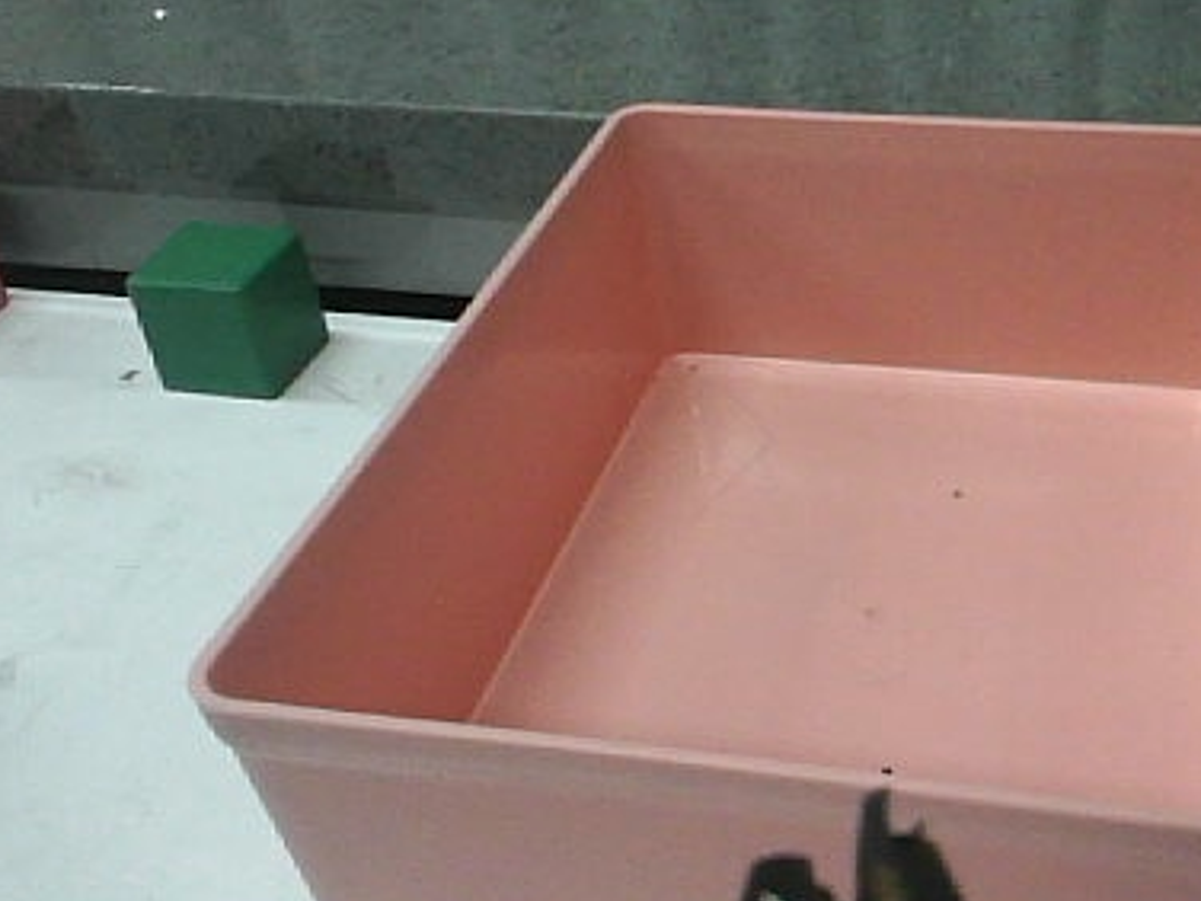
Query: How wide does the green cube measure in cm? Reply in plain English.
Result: I'd estimate 6.5 centimeters.
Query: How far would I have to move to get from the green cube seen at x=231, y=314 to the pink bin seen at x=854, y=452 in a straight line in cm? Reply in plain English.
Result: Looks like 24.1 centimeters.
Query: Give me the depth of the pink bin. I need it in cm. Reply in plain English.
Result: That's 57.0 centimeters.
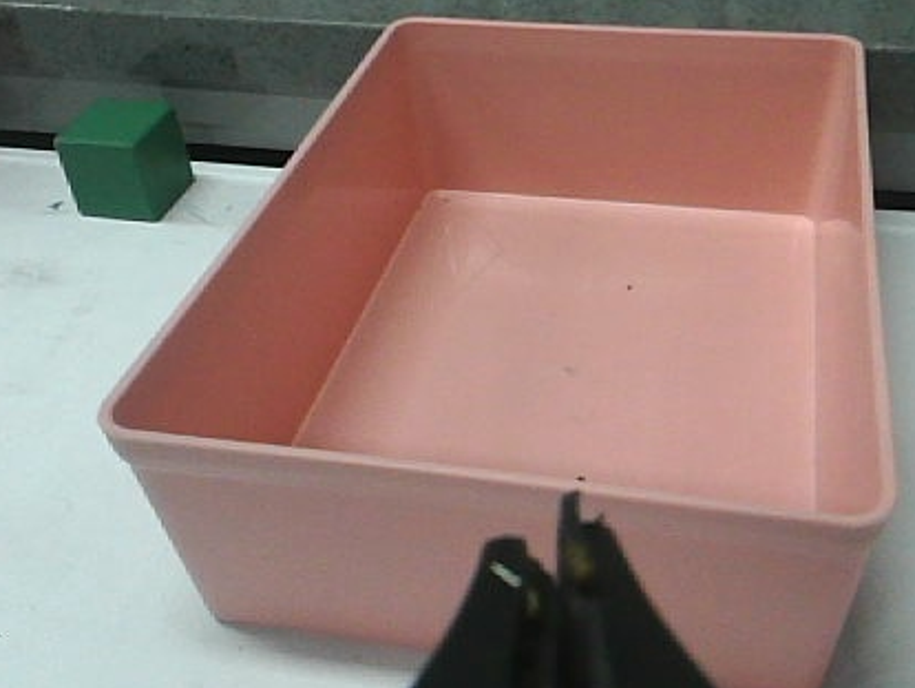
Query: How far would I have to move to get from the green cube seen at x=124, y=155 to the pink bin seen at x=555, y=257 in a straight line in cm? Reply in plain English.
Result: Looks like 24.1 centimeters.
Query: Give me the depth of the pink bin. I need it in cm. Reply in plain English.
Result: That's 57.0 centimeters.
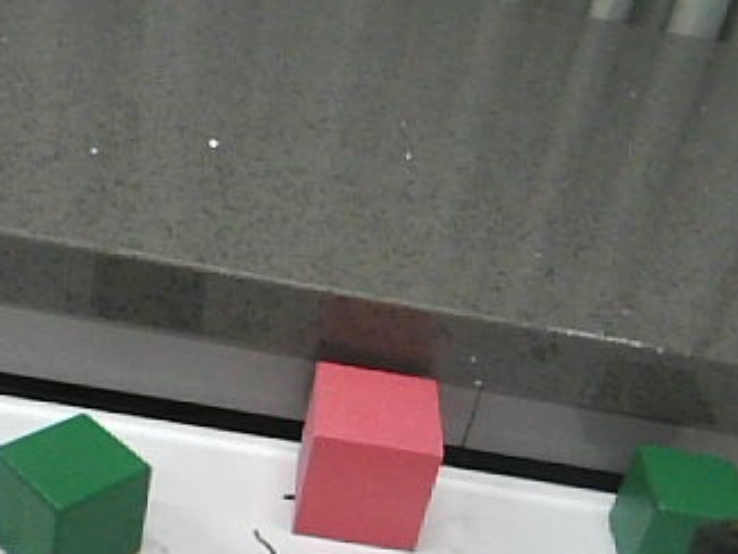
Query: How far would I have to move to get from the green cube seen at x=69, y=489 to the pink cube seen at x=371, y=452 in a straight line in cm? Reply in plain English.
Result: Looks like 13.2 centimeters.
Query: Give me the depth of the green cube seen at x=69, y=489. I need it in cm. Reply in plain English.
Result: That's 44.8 centimeters.
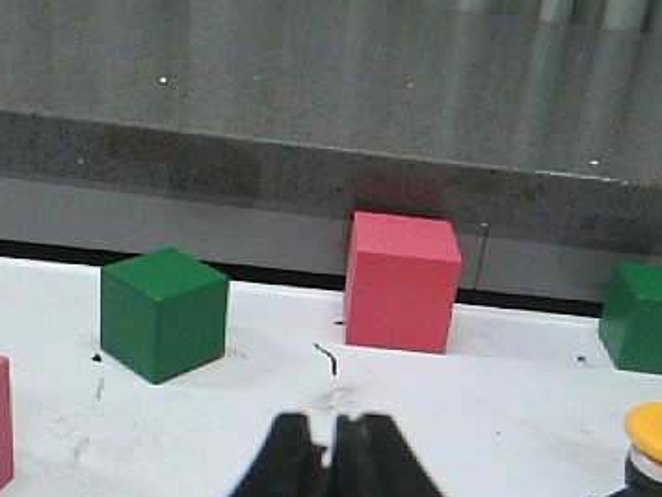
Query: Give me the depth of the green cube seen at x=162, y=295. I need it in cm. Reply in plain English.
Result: That's 44.9 centimeters.
